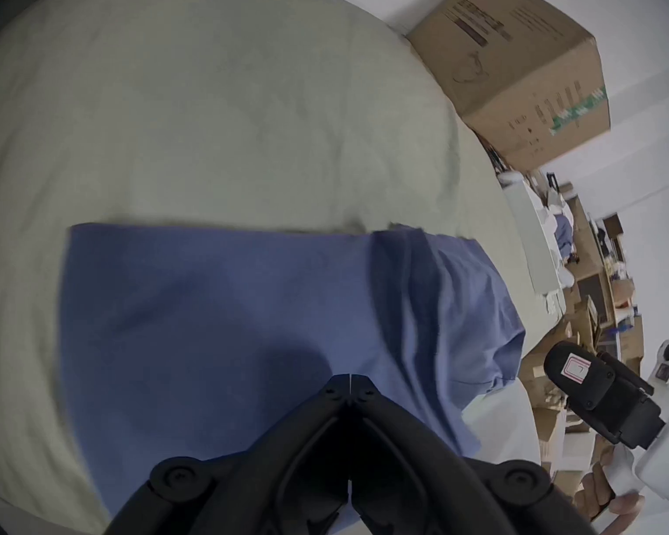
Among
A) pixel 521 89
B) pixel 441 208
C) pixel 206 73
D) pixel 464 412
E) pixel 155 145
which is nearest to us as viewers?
pixel 155 145

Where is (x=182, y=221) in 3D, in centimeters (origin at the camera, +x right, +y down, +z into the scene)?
(-9.2, -2.8, 13.2)

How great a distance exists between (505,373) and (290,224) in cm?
26.3

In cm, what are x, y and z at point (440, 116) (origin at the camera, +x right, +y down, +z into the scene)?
(21.9, -32.3, 43.4)

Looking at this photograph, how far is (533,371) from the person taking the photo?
80.5cm

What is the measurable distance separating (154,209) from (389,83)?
423mm

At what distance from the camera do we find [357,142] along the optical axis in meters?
0.241

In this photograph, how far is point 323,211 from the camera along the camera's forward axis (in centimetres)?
18.9

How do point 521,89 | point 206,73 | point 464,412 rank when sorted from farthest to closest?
1. point 521,89
2. point 464,412
3. point 206,73

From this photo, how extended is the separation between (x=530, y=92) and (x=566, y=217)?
0.539m

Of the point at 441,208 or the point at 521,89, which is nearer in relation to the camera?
the point at 441,208

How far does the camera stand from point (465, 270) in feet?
0.693

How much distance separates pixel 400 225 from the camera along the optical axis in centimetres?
23.2

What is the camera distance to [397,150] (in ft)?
0.911

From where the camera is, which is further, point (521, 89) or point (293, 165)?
point (521, 89)

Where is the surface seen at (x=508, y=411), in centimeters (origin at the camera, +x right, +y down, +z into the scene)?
(22.3, 19.0, 23.5)

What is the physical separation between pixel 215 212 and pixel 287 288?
0.067 m

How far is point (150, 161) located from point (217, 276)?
96mm

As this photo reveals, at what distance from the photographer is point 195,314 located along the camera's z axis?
0.114 m

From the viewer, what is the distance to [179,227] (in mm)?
127

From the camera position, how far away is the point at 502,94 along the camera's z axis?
44.6 cm

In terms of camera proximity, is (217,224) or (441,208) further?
(441,208)

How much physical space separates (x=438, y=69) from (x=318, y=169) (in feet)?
2.572
